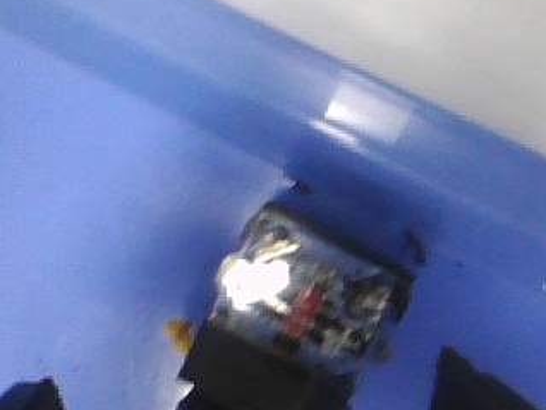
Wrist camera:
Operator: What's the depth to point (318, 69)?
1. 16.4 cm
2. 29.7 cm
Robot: 1
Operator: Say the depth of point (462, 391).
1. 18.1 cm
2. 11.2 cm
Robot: 2
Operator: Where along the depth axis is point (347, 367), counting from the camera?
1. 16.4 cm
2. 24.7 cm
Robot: 1
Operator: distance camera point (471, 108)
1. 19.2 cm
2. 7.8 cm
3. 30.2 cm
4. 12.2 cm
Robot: 1
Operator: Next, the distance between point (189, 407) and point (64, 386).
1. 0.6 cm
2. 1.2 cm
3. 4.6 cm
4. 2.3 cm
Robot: 3
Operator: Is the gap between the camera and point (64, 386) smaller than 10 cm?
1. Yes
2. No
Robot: 2
